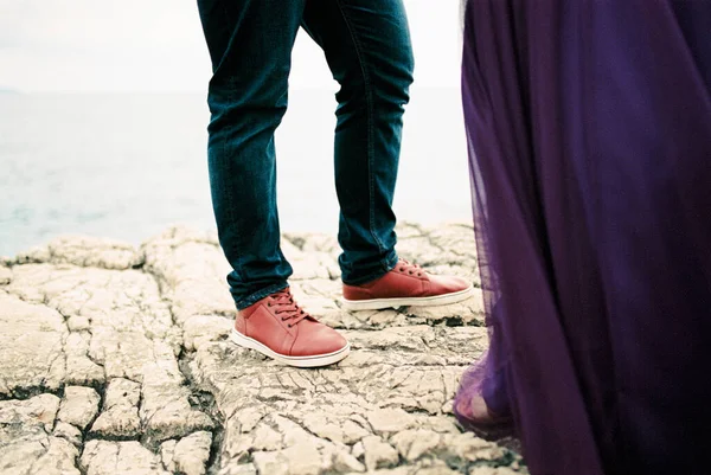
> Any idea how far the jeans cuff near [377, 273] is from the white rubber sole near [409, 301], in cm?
10.3 centimeters
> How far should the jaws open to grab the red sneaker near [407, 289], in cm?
10.3 centimeters
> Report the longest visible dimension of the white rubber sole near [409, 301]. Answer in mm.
291 millimeters
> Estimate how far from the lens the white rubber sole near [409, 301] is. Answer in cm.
209.5 centimeters
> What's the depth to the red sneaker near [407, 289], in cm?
208.1 centimeters
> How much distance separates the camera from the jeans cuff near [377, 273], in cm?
205.9 centimeters
